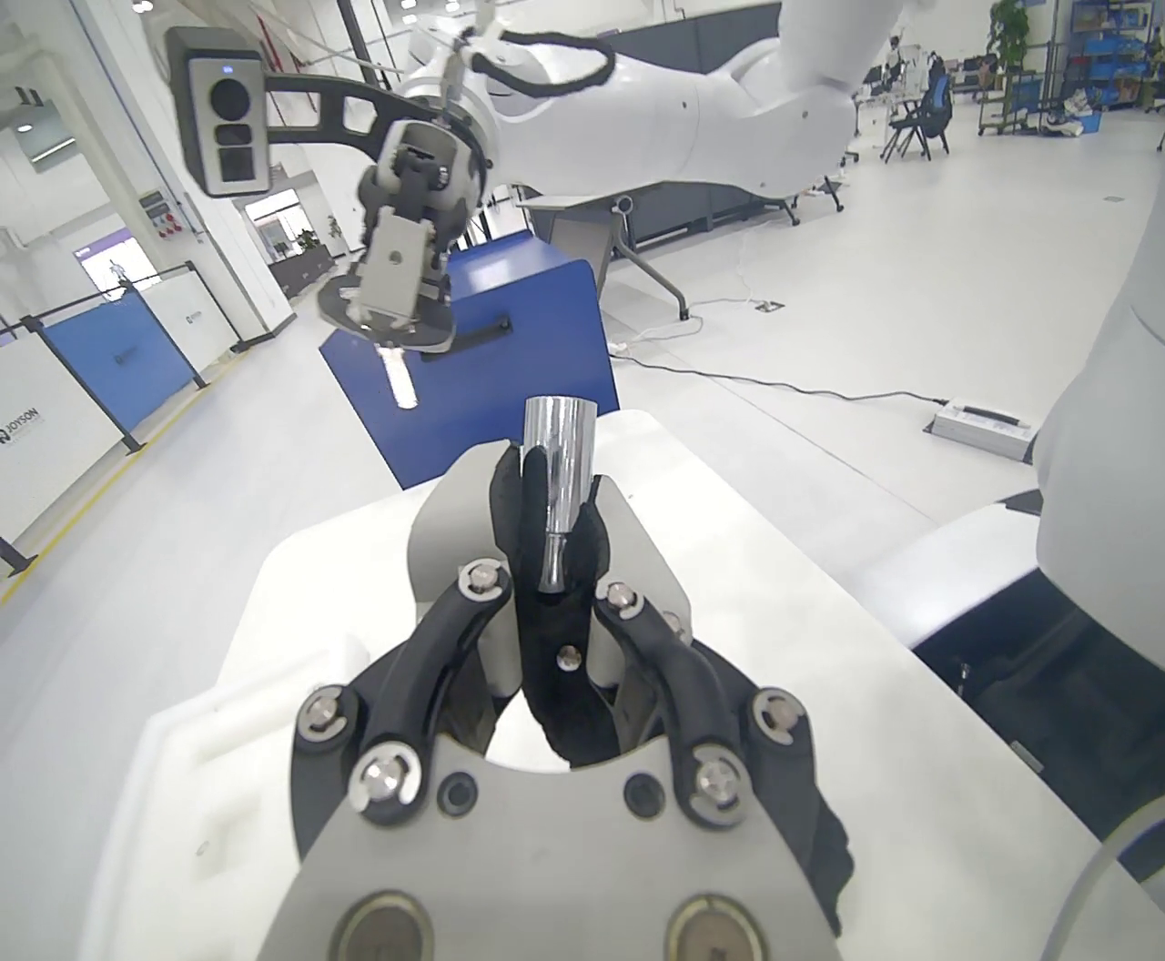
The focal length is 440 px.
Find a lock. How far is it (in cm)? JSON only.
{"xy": [557, 428], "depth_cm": 12.3}
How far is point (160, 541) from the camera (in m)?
2.061
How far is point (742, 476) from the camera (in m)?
1.388
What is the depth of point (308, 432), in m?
2.620
